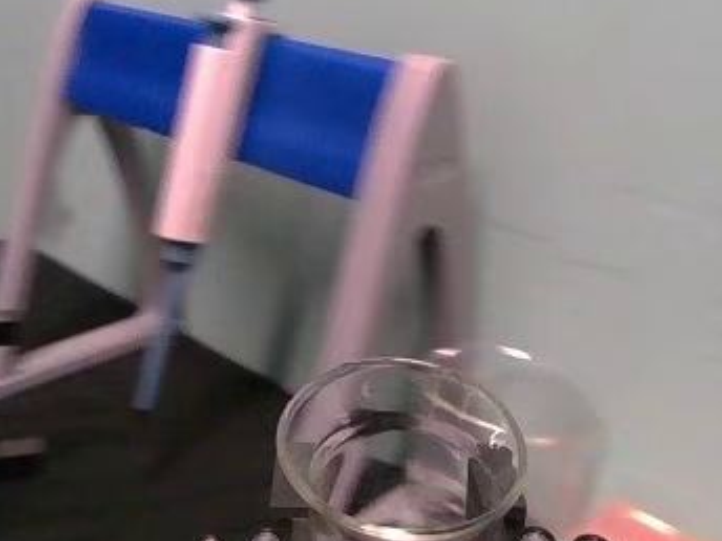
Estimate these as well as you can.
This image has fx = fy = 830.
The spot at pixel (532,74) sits 43.6 centimeters from the camera.
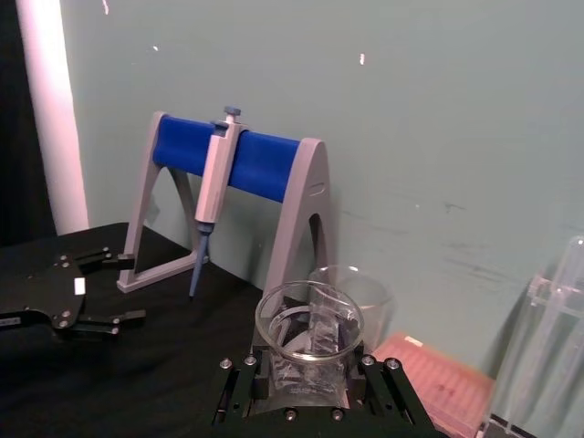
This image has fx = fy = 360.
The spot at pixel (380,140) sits 41.6 centimeters from the camera.
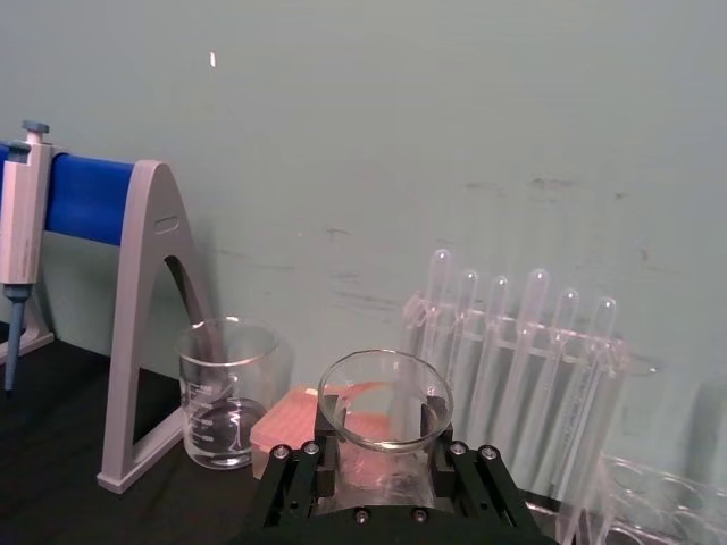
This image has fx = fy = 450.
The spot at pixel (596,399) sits 36.3 centimeters from the camera.
